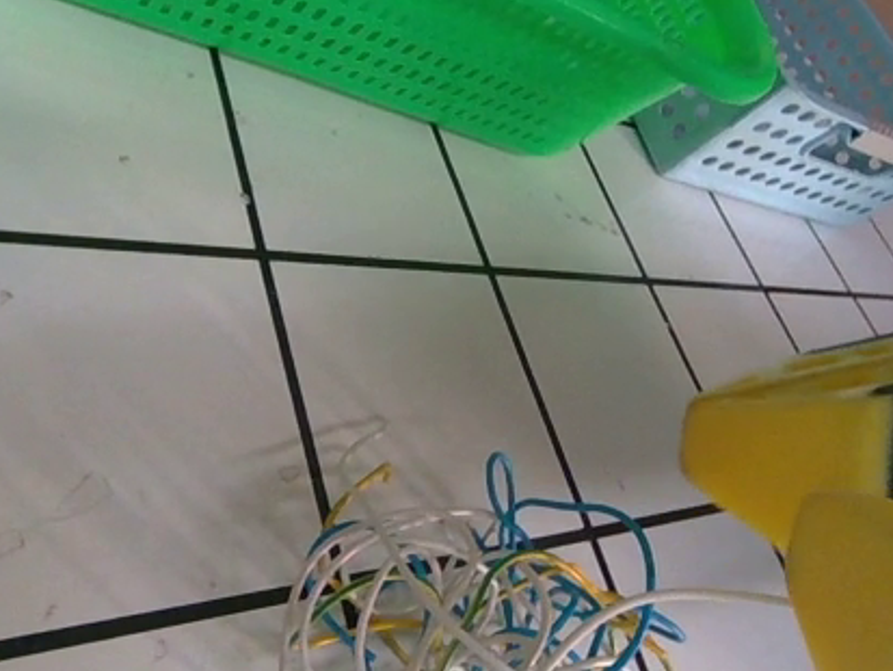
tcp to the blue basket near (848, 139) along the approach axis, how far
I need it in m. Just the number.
0.327

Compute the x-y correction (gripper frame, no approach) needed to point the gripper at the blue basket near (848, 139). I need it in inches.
9.5 right; 3.1 down

